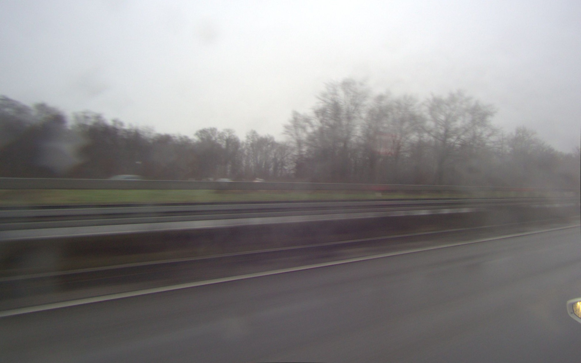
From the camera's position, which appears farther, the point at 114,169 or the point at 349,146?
the point at 349,146

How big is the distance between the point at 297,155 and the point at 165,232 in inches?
2008

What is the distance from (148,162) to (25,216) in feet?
6.75

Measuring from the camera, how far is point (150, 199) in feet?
19.9

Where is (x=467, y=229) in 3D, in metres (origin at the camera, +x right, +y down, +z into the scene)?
(5.72, 1.45, 9.77)

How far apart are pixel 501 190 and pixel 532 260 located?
9.66 meters

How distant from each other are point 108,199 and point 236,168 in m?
2.61

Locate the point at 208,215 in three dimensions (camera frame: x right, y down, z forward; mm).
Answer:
(-1807, 653, 6421)

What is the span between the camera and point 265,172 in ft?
24.0

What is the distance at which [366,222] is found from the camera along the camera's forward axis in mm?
9412

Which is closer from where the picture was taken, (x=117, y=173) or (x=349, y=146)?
(x=117, y=173)

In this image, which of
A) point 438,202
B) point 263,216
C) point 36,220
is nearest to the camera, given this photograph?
point 36,220

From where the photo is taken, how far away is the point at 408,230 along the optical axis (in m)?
8.52

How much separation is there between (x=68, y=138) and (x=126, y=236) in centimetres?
197

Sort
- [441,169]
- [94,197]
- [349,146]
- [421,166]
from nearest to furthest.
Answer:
[94,197]
[421,166]
[349,146]
[441,169]

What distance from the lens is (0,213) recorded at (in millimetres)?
4727

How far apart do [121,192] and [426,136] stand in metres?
8.38

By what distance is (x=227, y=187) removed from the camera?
22.6 feet

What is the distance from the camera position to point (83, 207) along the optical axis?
5.80 metres

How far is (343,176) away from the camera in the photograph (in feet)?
33.0

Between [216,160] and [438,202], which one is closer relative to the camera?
[216,160]

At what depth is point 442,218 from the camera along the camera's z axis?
35.7 ft

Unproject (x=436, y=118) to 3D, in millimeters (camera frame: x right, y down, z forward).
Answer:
(4323, -1901, 8971)
